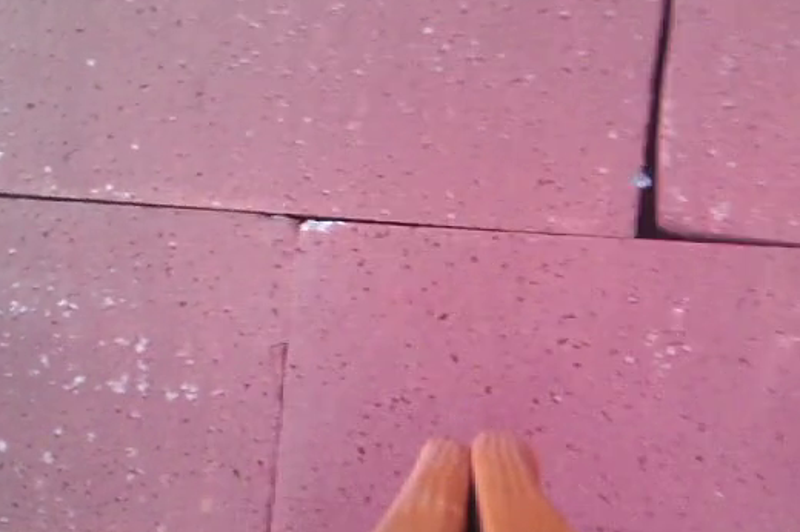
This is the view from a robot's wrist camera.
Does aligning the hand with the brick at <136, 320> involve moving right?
No
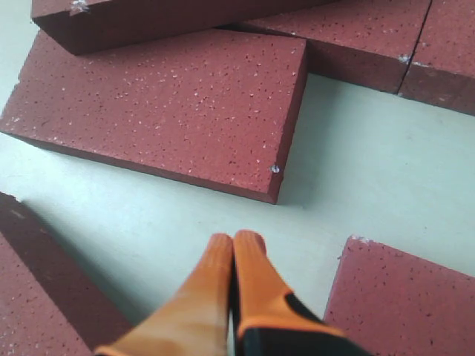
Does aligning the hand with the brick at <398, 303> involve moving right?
Yes
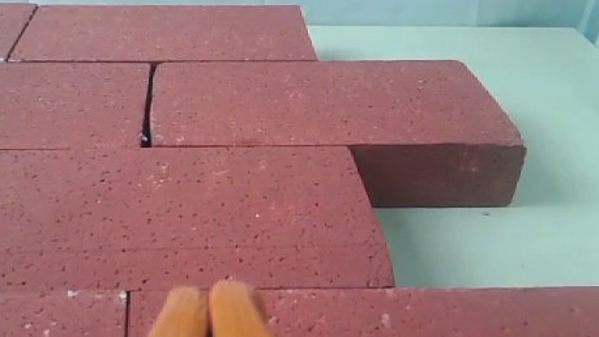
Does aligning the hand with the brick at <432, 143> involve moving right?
Yes
